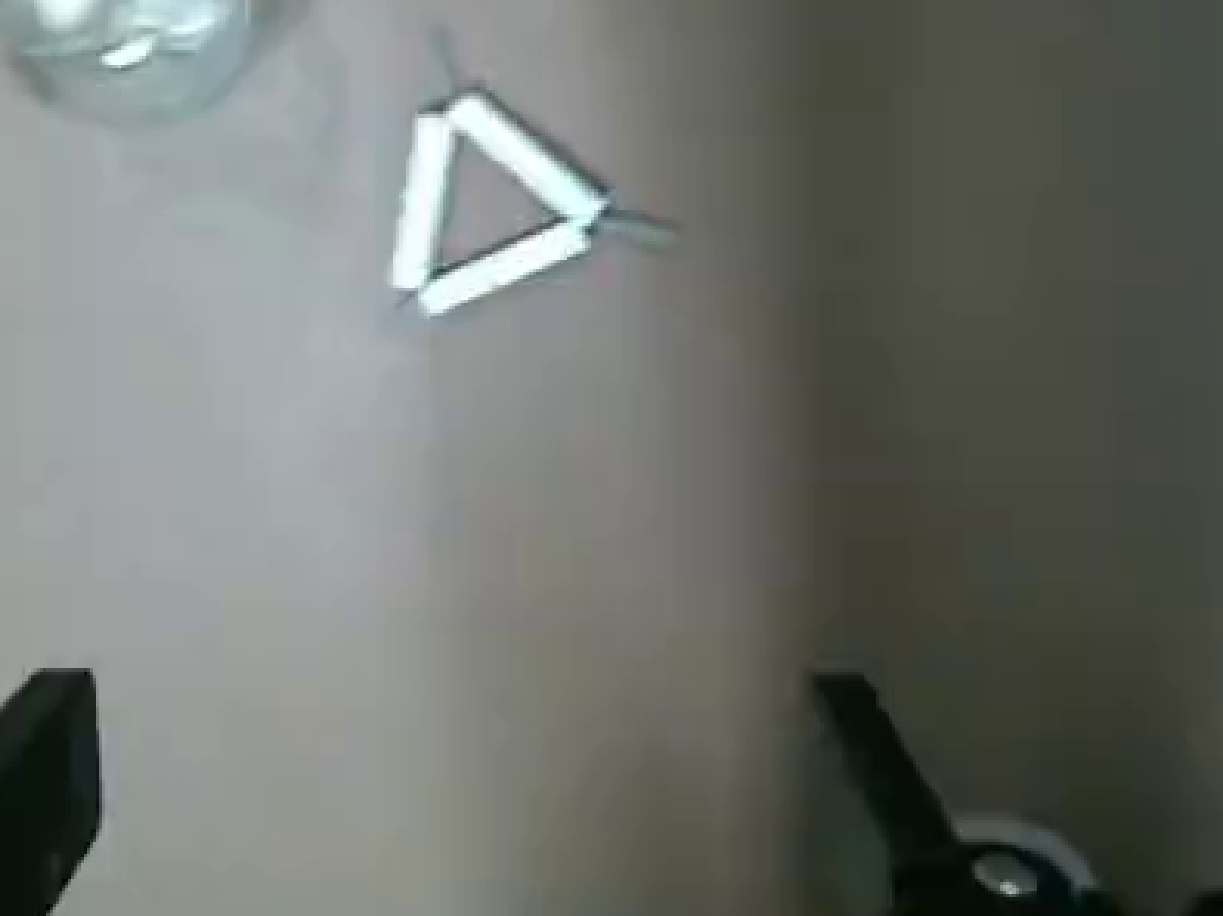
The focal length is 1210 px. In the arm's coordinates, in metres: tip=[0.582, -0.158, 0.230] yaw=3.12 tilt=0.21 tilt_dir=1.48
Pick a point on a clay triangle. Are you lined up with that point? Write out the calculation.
Clay triangle: at (484, 208)
Going straight down, the gripper lands at: (518, 216)
Error right in the image ≈ -0.010 m
Error up in the image ≈ 0.003 m
Image right, in the arm's axes = (cos(yaw), sin(yaw)) = (cos(3.12), sin(3.12)) = (-1.000, 0.022)
Image up, in the arm's axes = (-sin(yaw), cos(yaw)) = (-0.022, -1.000)
Move = error right * image right + error up * image up = -0.010 * (-1.000, 0.022) + 0.003 * (-0.022, -1.000) = (0.010, -0.003) m
New position = tip + move = (0.582, -0.158) + (0.010, -0.003) = (0.592, -0.161) m
Length of the move = sqrt(0.010^2 + (-0.003)^2) = 0.010 m
Lined up (within 0.02 m)? 0.010 < 0.02, so yes
